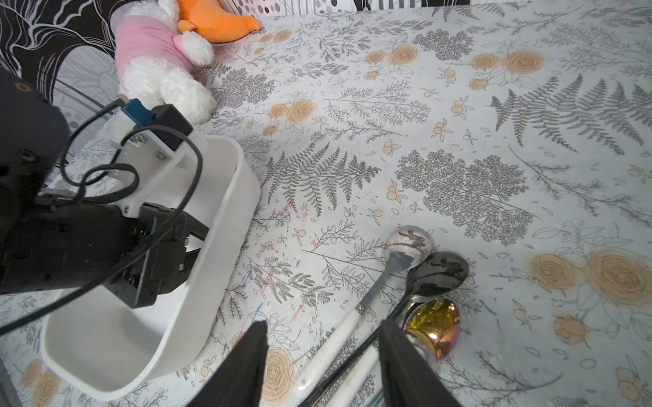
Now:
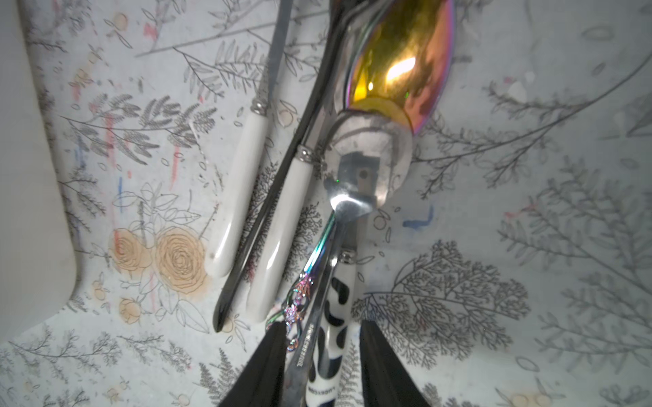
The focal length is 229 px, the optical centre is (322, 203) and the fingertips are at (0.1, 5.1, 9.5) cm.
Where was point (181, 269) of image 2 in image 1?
[271, 379]
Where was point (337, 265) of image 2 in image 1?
out of view
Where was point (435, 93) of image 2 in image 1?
[450, 345]
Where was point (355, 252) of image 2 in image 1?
out of view
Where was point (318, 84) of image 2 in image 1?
[393, 313]
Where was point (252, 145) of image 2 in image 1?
[350, 327]
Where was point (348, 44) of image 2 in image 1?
[411, 304]
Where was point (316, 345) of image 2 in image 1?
out of view
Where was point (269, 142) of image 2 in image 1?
[357, 326]
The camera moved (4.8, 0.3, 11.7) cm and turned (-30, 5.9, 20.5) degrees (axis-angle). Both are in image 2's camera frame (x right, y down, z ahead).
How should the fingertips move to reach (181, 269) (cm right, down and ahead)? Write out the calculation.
In image 1: (271, 379)
Lens distortion: small
With the camera's turn undone = (271, 379) rotated by (30, -5.9, -20.5) degrees = (293, 245)
Disparity in x = 293 - 181 = 112 px
Pixels from centre = 293 - 322 = -29 px
Depth = (focal length * move right - pixels from centre * move ahead) / disparity = (229 * 4.8 - (-29) * 11.7) / 112 = (1099.2 - (-339.3)) / 112 = 1438.5 / 112 = 12.8 cm
Right of the camera ~ -7.9 cm
Down from the camera ~ 3.5 cm
Offset = (right, down, depth) - fingertips = (-7.9, 3.5, 12.8) - (0.1, 5.1, 9.5) = (-8.0, -1.6, 3.3) cm
Between the fingers? no
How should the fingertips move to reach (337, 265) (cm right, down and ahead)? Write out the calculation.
In image 1: out of view, so can't triangulate
Depth by eye ~ 10.5 cm
Right of the camera = (x - centre x) * depth / focal length = (337 - 322) * 10.5 / 229 = 0.7 cm
Down from the camera = (y - centre y) * depth / focal length = (265 - 203) * 10.5 / 229 = 2.8 cm
Offset = (right, down, depth) - fingertips = (0.7, 2.8, 10.5) - (0.1, 5.1, 9.5) = (0.6, -2.3, 1.0) cm
Between the fingers? no
